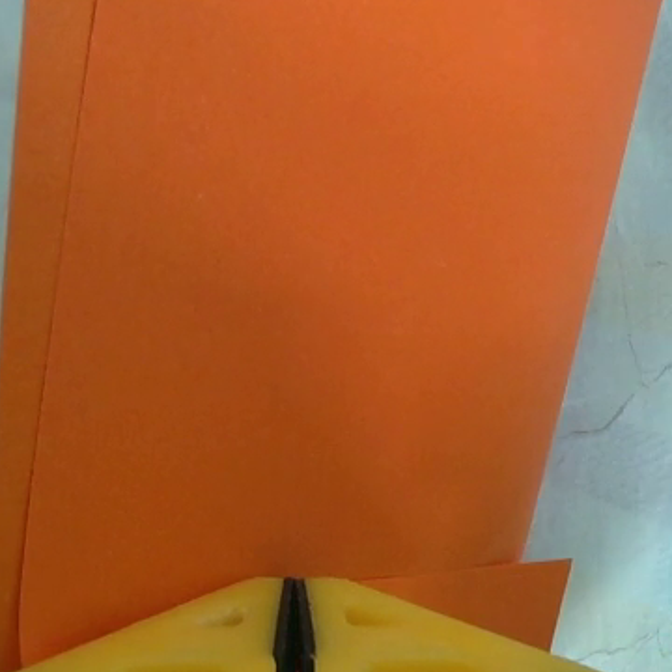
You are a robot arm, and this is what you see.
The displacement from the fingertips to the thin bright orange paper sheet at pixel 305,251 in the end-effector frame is 1 mm to the right, 44 mm up and 13 mm forward.
